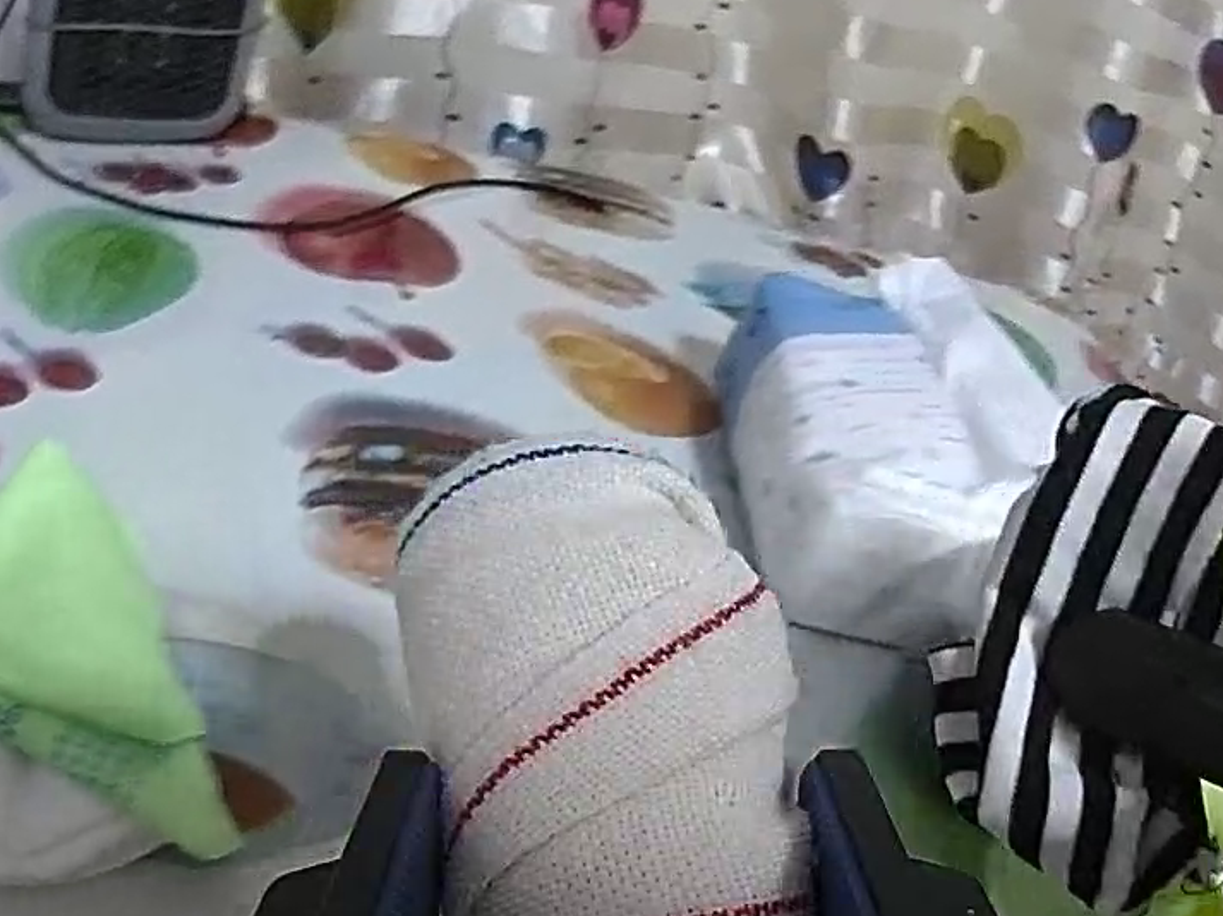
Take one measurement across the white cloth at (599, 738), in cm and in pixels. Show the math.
Physical span ≈ 4.0 cm
Opposite edges: (441, 765), (789, 707)
Span in the image = sqrt((789 - 441)^2 + (765 - 707)^2) = 353 px
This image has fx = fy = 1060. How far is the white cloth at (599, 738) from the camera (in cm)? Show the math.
Depth = focal length * physical span / span in the image = 1060 * 4.0 / 353 = 12.0 cm
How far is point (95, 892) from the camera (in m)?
0.20
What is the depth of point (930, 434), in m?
0.32
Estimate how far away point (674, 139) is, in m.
0.73
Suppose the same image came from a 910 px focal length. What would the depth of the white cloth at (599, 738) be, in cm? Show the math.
Depth = focal length * physical span / span in the image = 910 * 4.0 / 353 = 10.3 cm
